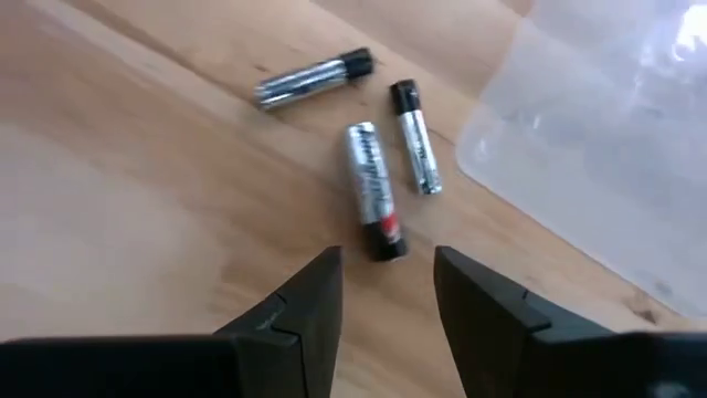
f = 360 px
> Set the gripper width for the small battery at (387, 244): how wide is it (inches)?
0.5in.
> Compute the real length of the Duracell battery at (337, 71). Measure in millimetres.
45mm.
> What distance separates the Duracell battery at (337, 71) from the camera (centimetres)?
13.1cm.
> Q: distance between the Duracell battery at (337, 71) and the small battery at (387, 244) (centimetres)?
6.6cm.
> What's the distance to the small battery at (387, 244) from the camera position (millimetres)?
131mm.
